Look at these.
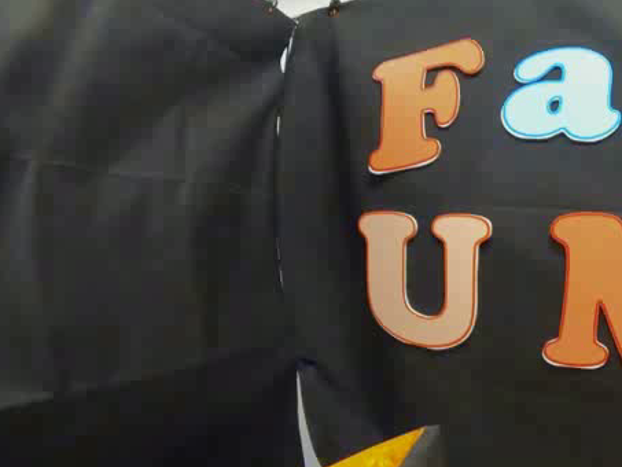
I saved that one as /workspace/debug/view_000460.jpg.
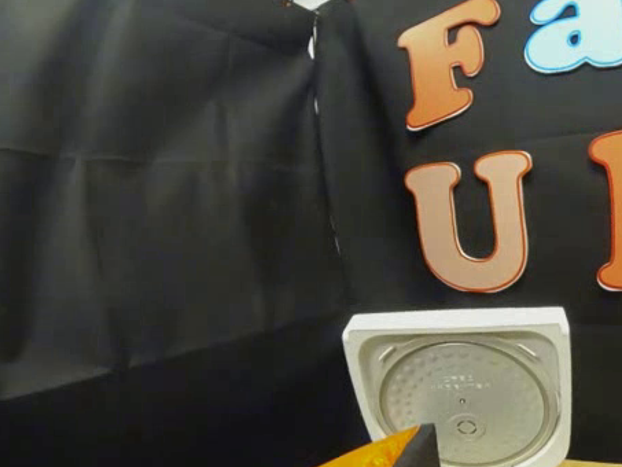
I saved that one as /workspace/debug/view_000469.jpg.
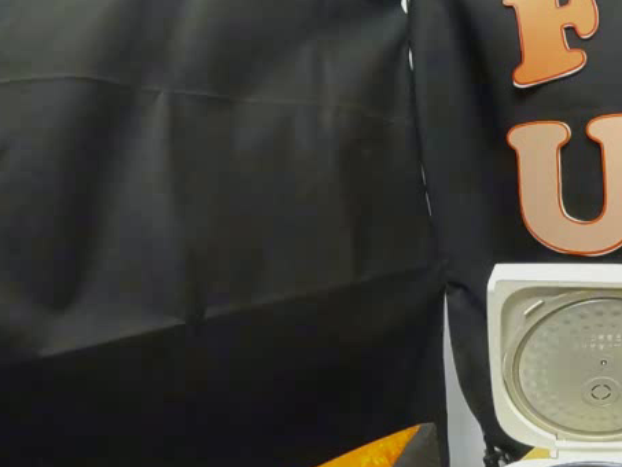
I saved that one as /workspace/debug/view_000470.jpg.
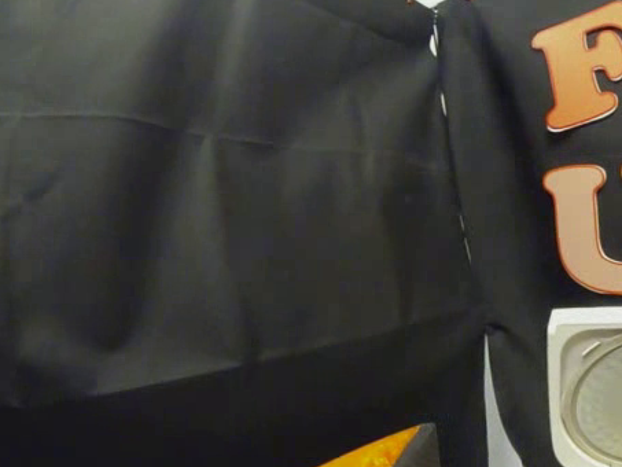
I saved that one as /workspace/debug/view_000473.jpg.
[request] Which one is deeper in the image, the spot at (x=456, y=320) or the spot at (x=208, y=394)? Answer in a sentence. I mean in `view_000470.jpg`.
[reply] Of the two, the spot at (x=208, y=394) and the spot at (x=456, y=320), the farther is the spot at (x=456, y=320).
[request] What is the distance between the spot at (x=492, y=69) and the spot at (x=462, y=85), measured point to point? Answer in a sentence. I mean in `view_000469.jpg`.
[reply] The distance of the spot at (x=492, y=69) from the spot at (x=462, y=85) is about 8.2 cm.
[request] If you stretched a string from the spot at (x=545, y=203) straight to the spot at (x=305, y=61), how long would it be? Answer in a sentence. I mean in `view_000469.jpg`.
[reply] The 3D distance between the spot at (x=545, y=203) and the spot at (x=305, y=61) comes to 92.6 cm.
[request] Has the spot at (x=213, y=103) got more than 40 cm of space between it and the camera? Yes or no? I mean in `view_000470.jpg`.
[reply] Yes.
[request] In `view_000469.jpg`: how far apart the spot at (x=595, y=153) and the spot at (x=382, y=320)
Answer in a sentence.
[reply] Measured in 3D, the distance from the spot at (x=595, y=153) to the spot at (x=382, y=320) is 51.0 cm.
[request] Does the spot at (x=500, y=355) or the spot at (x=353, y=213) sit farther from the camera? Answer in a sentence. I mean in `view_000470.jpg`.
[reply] Of the spot at (x=500, y=355) and the spot at (x=353, y=213), the one with the larger depth is the spot at (x=353, y=213).
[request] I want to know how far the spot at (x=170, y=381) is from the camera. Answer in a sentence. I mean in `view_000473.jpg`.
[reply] From where the picture was taken, the spot at (x=170, y=381) is about 58.3 cm away.
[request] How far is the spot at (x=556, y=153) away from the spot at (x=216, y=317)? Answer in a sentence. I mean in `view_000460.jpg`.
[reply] The vector from the spot at (x=556, y=153) to the spot at (x=216, y=317) has a length of 79.2 cm.
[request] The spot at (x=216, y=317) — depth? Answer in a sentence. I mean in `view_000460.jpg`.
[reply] The distance between the lens and the spot at (x=216, y=317) is 94.5 cm.
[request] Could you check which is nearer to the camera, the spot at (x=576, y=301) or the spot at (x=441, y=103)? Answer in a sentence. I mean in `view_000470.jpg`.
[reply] Of the spot at (x=576, y=301) and the spot at (x=441, y=103), the camera is closer to the spot at (x=576, y=301).
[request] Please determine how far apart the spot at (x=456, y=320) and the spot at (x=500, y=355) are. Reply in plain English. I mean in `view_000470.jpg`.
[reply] Straight-line distance, the spot at (x=456, y=320) to the spot at (x=500, y=355): 69.6 cm.
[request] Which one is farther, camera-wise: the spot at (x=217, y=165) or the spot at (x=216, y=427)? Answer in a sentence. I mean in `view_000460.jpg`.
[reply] Between the spot at (x=216, y=427) and the spot at (x=217, y=165), the one that lies farther from the camera is the spot at (x=217, y=165).
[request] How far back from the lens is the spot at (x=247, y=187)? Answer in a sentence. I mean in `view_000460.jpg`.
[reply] The distance between the lens and the spot at (x=247, y=187) is 111.0 cm.
